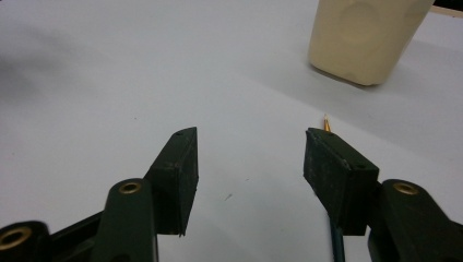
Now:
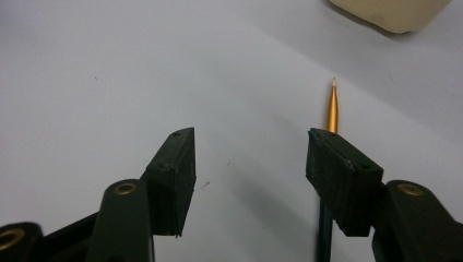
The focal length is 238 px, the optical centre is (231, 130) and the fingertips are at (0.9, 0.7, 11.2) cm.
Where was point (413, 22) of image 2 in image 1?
[376, 75]
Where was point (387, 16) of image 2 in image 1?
[356, 73]
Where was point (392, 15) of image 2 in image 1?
[360, 72]
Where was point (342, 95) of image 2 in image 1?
[333, 127]
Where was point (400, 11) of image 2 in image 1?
[364, 69]
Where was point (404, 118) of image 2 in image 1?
[385, 143]
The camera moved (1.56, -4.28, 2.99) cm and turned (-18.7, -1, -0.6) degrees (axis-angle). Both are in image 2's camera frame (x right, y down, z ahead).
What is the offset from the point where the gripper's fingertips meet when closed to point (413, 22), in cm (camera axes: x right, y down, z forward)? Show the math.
Match in image 1: (376, 75)
Lens distortion: small
Corrected for the turn = (376, 75) rotated by (18.7, 1, 0.6) degrees = (405, -16)
Shift in y = -16 − 22 = -38 px
Pixels from centre = -16 − 130 = -146 px
Depth = (focal length × move down − pixels from centre × move ahead) / shift = (238 × (-4.28) − (-146) × 2.99) / (-38) = (-1018.64 − (-436.54)) / (-38) = -582.1 / (-38) = 15.3 cm
Right of the camera = (x − centre x) × depth / focal length = (413 − 231) × 15.3 / 238 = 11.7 cm
Down from the camera = (y − centre y) × depth / focal length = (22 − 130) × 15.3 / 238 = -6.9 cm
Offset = (right, down, depth) − fingertips = (11.7, -6.9, 15.3) − (0.9, 0.7, 11.2) = (10.8, -7.6, 4.1) cm
Is that point where the fingertips would close? no
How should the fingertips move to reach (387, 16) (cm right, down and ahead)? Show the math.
Match in image 1: (356, 73)
Lens distortion: small
Corrected for the turn = (356, 73) rotated by (18.7, 1, 0.6) degrees = (382, -19)
Shift in y = -19 − 16 = -35 px
Pixels from centre = -19 − 130 = -149 px
Depth = (focal length × move down − pixels from centre × move ahead) / shift = (238 × (-4.28) − (-149) × 2.99) / (-35) = (-1018.64 − (-445.51)) / (-35) = -573.13 / (-35) = 16.4 cm
Right of the camera ≈ 10.9 cm
Down from the camera ≈ -7.9 cm
Offset = (right, down, depth) − fingertips = (10.9, -7.9, 16.4) − (0.9, 0.7, 11.2) = (10.0, -8.6, 5.2) cm
Is that point where the fingertips would close? no
